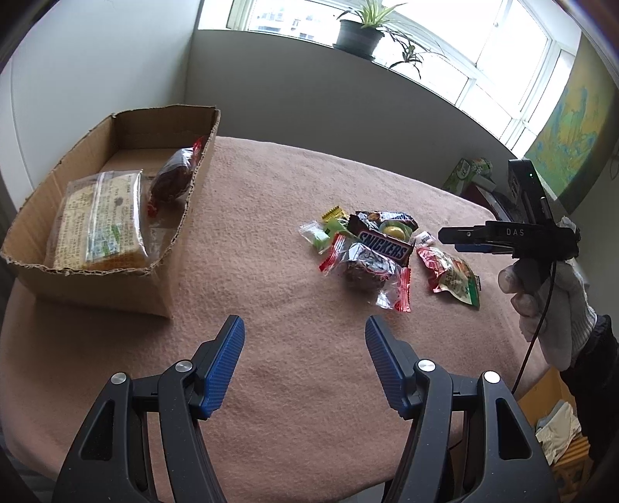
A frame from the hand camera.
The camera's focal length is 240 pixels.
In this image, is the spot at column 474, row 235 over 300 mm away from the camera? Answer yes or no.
no
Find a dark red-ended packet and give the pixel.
column 174, row 178
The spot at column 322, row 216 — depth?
approximately 256 mm
